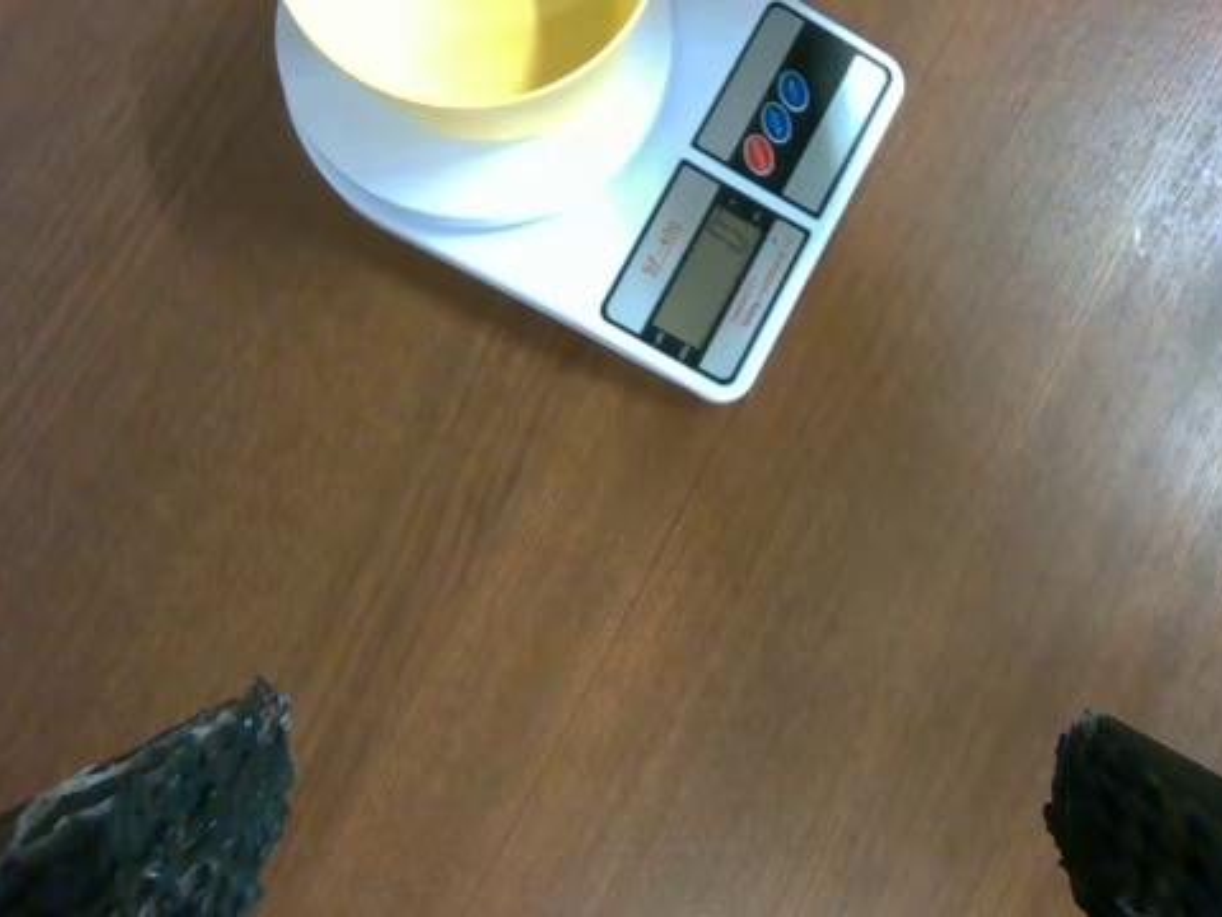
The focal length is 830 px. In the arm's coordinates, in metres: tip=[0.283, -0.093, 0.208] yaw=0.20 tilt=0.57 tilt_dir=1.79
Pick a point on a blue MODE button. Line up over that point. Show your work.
Blue MODE button: at (795, 90)
Where the gripper would land: (689, 614)
Offset right in the image ≈ 0.040 m
Offset up in the image ≈ 0.198 m
Image right, in the arm's axes = (cos(yaw), sin(yaw)) = (cos(0.20), sin(0.20)) = (0.980, 0.199)
Image up, in the arm's axes = (-sin(yaw), cos(yaw)) = (-0.199, 0.980)
Move = offset right · image right + offset up · image up = 0.040 · (0.980, 0.199) + 0.198 · (-0.199, 0.980) = (0.000, 0.202) m
Goal = tip + move = (0.283, -0.093) + (0.000, 0.202) = (0.283, 0.109) m
Distance to move = √(0.000² + 0.202²) = 0.202 m
Lined up to begin with (within 0.02 m)? 0.202 ≥ 0.02, so no
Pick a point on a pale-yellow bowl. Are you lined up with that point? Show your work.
Pale-yellow bowl: at (495, 64)
Where the gripper would land: (689, 614)
Offset right in the image ≈ -0.069 m
Offset up in the image ≈ 0.193 m
Image right, in the arm's axes = (cos(yaw), sin(yaw)) = (cos(0.20), sin(0.20)) = (0.980, 0.199)
Image up, in the arm's axes = (-sin(yaw), cos(yaw)) = (-0.199, 0.980)
Move = offset right · image right + offset up · image up = -0.069 · (0.980, 0.199) + 0.193 · (-0.199, 0.980) = (-0.106, 0.175) m
Goal = tip + move = (0.283, -0.093) + (-0.106, 0.175) = (0.177, 0.082) m
Distance to move = √((-0.106)² + 0.175²) = 0.205 m
Lined up (within 0.02 m)? 0.205 ≥ 0.02, so no
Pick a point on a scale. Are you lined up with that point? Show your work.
Scale: at (647, 217)
Where the gripper would land: (689, 614)
Offset right in the image ≈ -0.015 m
Offset up in the image ≈ 0.146 m
Image right, in the arm's axes = (cos(yaw), sin(yaw)) = (cos(0.20), sin(0.20)) = (0.980, 0.199)
Image up, in the arm's axes = (-sin(yaw), cos(yaw)) = (-0.199, 0.980)
Move = offset right · image right + offset up · image up = -0.015 · (0.980, 0.199) + 0.146 · (-0.199, 0.980) = (-0.044, 0.140) m
Goal = tip + move = (0.283, -0.093) + (-0.044, 0.140) = (0.239, 0.047) m
Distance to move = √((-0.044)² + 0.140²) = 0.147 m
Lined up (within 0.02 m)? 0.147 ≥ 0.02, so no
